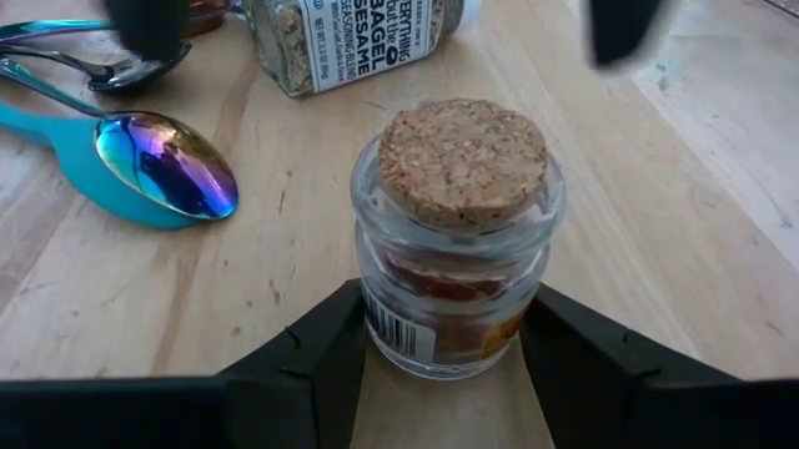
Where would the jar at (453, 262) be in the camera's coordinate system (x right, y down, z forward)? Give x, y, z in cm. 0.9, 0.6, 7.1
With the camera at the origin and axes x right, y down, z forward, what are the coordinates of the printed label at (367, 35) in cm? -1.4, -8.2, 17.4
